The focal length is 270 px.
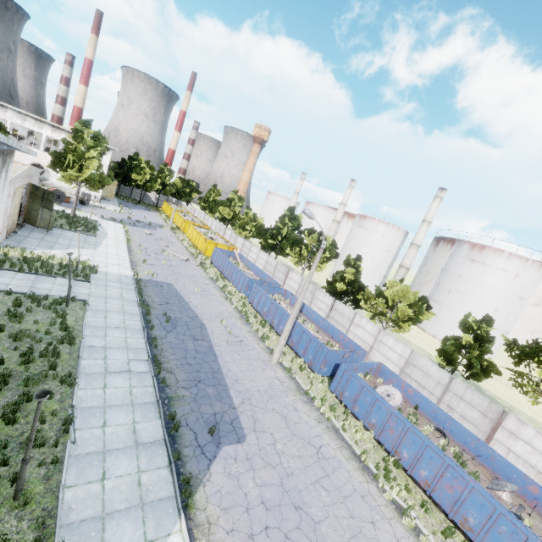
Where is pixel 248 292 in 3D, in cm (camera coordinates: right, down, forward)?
(-244, 235, 2948)

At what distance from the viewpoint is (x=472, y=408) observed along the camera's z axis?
17.2 m

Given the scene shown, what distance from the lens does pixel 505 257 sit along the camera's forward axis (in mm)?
41719

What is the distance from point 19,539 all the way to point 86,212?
41672 millimetres

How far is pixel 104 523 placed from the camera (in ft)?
24.1

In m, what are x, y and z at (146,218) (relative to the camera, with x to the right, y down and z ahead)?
(-23.82, -10.00, 52.03)

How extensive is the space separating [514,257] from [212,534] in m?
52.0

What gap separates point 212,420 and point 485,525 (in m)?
11.5

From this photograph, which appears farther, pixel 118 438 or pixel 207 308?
pixel 207 308

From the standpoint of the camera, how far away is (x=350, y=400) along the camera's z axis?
54.0ft

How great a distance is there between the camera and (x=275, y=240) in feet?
140

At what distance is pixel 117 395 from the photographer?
448 inches

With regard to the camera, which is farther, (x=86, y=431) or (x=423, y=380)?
(x=423, y=380)

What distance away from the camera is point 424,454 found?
41.9 ft

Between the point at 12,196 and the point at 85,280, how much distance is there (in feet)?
29.5

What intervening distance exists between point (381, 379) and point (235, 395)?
11030 millimetres

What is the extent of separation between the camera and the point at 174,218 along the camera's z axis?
5859 cm

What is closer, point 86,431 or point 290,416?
point 86,431

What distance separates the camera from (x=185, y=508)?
8391 millimetres

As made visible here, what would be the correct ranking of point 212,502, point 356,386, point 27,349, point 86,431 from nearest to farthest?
point 212,502 < point 86,431 < point 27,349 < point 356,386

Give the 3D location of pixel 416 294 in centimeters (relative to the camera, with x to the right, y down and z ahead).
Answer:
(1316, 211, 2456)

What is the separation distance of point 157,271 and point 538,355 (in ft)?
101

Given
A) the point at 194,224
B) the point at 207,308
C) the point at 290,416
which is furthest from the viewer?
the point at 194,224
